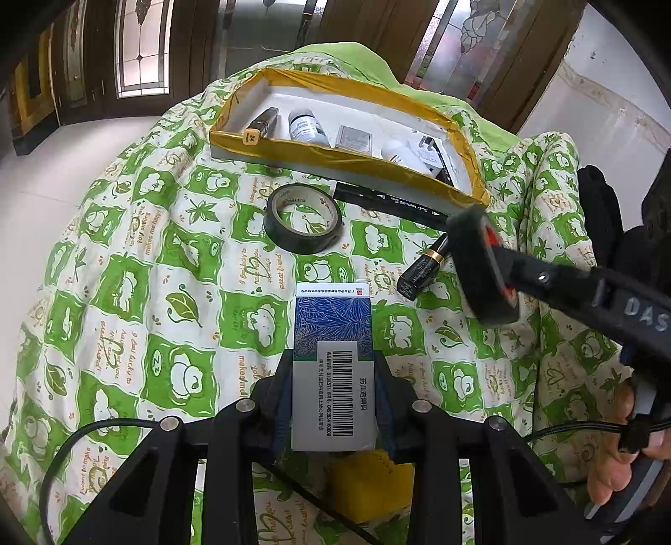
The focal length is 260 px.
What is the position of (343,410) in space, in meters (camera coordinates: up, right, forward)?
(-0.048, 0.005, 0.094)

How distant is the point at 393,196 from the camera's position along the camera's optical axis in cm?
24.1

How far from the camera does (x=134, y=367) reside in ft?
0.347

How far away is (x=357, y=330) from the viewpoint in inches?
4.28

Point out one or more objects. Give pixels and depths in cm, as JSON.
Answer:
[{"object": "black marker", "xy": [390, 201], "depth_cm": 21.6}, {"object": "yellow-rimmed white tray", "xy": [331, 153], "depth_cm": 20.0}]

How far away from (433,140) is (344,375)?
34.8cm

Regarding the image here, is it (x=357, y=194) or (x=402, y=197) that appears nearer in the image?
(x=357, y=194)

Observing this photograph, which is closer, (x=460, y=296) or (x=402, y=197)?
(x=460, y=296)

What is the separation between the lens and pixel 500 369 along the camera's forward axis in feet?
0.575

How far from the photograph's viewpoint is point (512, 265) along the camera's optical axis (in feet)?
0.340

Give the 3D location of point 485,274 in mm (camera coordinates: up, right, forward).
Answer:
(6, 59, 85)

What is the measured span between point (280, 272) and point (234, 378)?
0.076m

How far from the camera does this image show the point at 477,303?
9.0 cm

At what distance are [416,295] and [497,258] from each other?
0.262 ft

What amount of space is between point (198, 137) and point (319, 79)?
0.197 metres

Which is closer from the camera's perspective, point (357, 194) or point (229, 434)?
point (229, 434)

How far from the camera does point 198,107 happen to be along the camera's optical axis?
23.6cm

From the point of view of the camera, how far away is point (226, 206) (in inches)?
6.94
